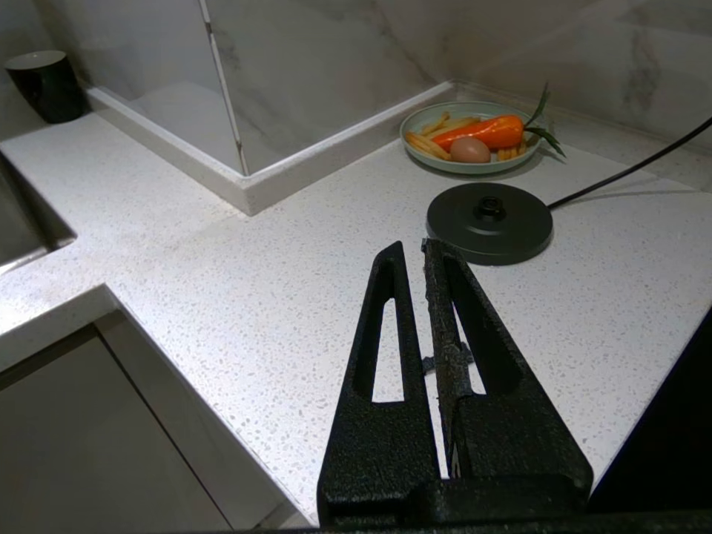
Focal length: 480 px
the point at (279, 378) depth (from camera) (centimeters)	41.0
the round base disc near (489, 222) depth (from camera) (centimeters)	52.0
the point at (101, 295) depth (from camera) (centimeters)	52.6
